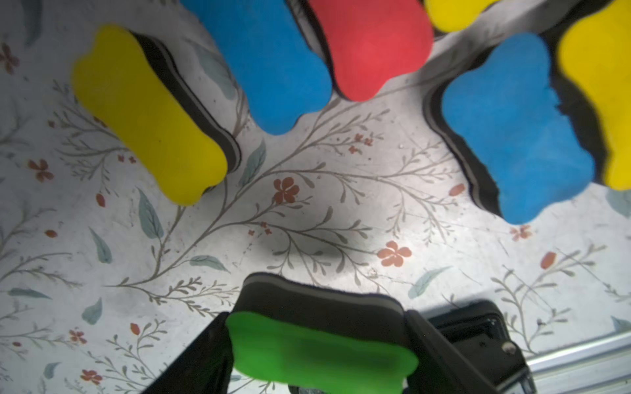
**Question:** What gripper opening do I need for the yellow eraser located at 130,86? In mm, please. Tell me briefly.
**Answer:** I'd estimate 37 mm.

